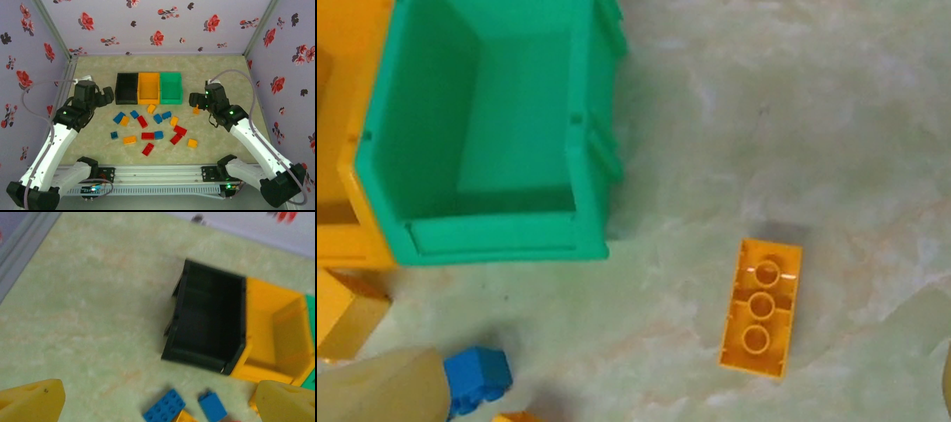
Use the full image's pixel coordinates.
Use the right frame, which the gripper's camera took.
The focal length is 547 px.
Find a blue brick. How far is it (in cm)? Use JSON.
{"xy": [477, 376], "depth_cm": 26.9}
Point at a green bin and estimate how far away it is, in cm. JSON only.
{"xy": [499, 235], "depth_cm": 28.8}
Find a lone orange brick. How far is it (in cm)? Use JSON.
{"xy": [762, 304], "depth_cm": 27.3}
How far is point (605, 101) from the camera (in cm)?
33.2
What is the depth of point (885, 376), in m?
0.27
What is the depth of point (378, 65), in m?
0.30
